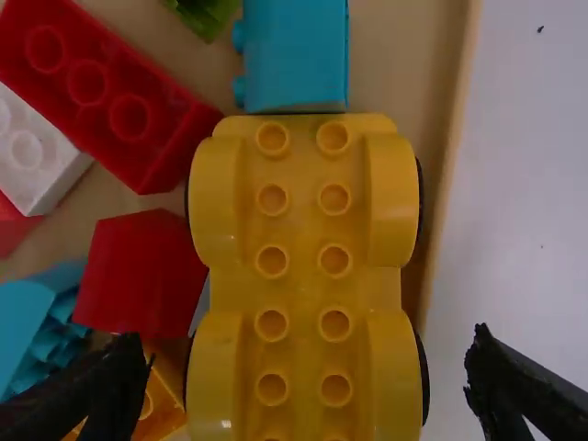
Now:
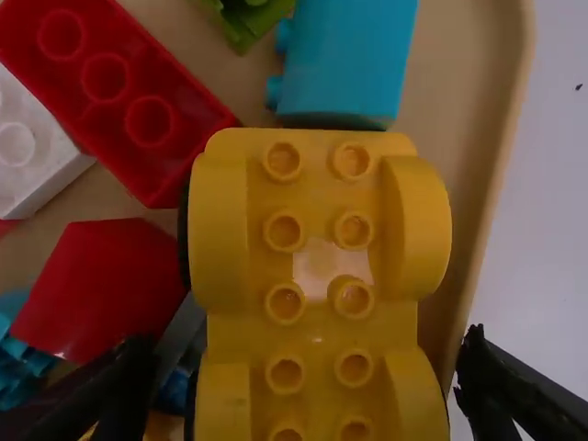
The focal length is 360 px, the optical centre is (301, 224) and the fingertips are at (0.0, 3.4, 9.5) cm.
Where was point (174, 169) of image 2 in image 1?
[155, 158]
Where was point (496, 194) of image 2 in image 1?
[454, 149]
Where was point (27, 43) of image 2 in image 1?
[19, 62]
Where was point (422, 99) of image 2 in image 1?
[380, 69]
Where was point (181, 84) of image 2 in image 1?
[152, 82]
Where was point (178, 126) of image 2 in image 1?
[155, 119]
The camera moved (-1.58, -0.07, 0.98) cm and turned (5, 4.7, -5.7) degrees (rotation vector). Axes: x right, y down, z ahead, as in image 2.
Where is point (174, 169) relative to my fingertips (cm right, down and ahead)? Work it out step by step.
In image 1: (155, 158)
Lens distortion: small
Without the rotation = (155, 158) rotated by (-5, -4.7, 5.7) degrees = (128, 172)
Parallax in x = 128 − 174 = -46 px
Pixels from centre = 128 − 301 = -173 px
Depth = (focal length × move right − pixels from centre × move ahead) ÷ parallax = (360 × (-1.58) − (-173) × 0.98) ÷ (-46) = (-568.8 − (-169.54)) ÷ (-46) = -399.26 ÷ (-46) = 8.7 cm
Right of the camera = (x − centre x) × depth ÷ focal length = (174 − 301) × 8.7 ÷ 360 = -3.1 cm
Down from the camera = (y − centre y) × depth ÷ focal length = (169 − 224) × 8.7 ÷ 360 = -1.3 cm
Offset = (right, down, depth) − fingertips = (-3.1, -1.3, 8.7) − (0.0, 3.4, 9.5) = (-3.1, -4.7, -0.8) cm
Between the fingers? no
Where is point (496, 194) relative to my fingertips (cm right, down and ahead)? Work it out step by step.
In image 1: (454, 149)
Lens distortion: small
Without the rotation = (454, 149) rotated by (-5, -4.7, 5.7) degrees = (423, 196)
Parallax in x = 423 − 496 = -73 px
Pixels from centre = 423 − 301 = 122 px
Depth = (focal length × move right − pixels from centre × move ahead) ÷ parallax = (360 × (-1.58) − 122 × 0.98) ÷ (-73) = (-568.8 − 119.56) ÷ (-73) = -688.36 ÷ (-73) = 9.4 cm
Right of the camera = (x − centre x) × depth ÷ focal length = (496 − 301) × 9.4 ÷ 360 = 5.1 cm
Down from the camera = (y − centre y) × depth ÷ focal length = (194 − 224) × 9.4 ÷ 360 = -0.8 cm
Offset = (right, down, depth) − fingertips = (5.1, -0.8, 9.4) − (0.0, 3.4, 9.5) = (5.1, -4.2, -0.1) cm
Between the fingers? no
